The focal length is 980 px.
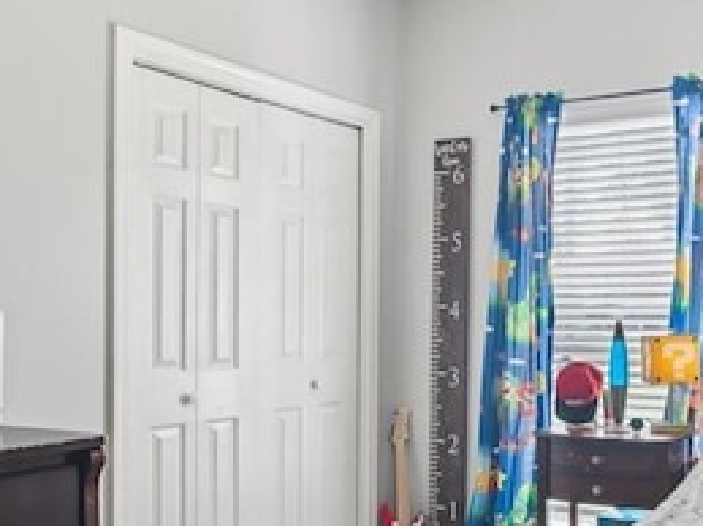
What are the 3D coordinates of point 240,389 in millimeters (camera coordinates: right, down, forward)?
(-408, 484, 3829)

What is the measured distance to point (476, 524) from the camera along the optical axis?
409 centimetres

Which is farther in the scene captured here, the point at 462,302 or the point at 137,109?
the point at 462,302

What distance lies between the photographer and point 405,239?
4576 millimetres

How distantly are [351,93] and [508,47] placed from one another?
2.32 ft

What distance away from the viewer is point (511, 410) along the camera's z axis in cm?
405

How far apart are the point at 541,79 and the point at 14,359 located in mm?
2348

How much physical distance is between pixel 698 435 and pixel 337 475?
1591 millimetres

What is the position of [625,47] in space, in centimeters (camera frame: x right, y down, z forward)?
(111, -88, 396)

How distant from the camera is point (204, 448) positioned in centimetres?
367

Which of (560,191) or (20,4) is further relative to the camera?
(560,191)

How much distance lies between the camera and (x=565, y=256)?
4.09 meters

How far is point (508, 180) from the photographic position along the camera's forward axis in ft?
13.6

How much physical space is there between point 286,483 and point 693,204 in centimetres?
197

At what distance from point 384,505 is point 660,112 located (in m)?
2.12

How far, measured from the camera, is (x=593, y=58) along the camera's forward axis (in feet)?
13.3

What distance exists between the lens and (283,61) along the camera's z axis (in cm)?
406

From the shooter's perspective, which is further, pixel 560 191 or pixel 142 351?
pixel 560 191

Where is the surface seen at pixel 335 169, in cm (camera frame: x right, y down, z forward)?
(-5, -39, 433)

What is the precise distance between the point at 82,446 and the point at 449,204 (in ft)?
7.70

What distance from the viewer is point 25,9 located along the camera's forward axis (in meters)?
3.19
